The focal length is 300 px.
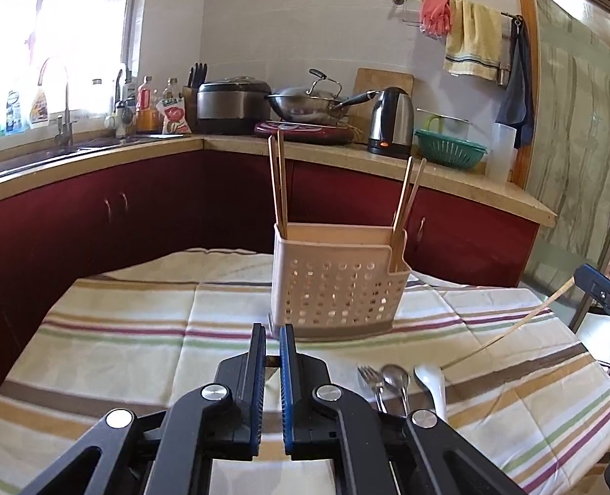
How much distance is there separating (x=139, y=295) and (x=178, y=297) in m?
0.07

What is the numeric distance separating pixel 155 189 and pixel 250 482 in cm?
84.8

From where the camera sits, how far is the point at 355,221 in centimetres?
85.6

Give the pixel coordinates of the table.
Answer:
(115, 335)

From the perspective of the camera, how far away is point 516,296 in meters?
0.58

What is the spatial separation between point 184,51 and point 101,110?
0.61 meters

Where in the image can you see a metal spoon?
(397, 380)

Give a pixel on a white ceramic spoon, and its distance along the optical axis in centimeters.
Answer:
(431, 380), 33.0 centimeters

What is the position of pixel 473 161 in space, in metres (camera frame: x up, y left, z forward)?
(0.306, -0.605, 0.934)

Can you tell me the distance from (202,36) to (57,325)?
1.78 metres

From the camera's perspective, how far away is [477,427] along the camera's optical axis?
27.8cm

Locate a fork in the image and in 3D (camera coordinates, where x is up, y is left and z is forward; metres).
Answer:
[372,380], at (-0.159, -0.085, 0.339)

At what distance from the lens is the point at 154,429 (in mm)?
56

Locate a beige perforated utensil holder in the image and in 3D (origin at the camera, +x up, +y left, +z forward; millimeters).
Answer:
[337, 286], at (-47, -41, 374)

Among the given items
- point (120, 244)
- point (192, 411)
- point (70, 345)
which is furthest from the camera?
point (120, 244)

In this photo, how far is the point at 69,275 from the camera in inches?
24.05

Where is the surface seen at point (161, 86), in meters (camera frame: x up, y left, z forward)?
(0.744, 0.628, 1.130)

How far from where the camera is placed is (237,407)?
67 mm

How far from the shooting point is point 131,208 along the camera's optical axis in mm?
769

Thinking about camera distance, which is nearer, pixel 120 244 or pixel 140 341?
pixel 140 341

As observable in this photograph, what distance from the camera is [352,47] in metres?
1.17
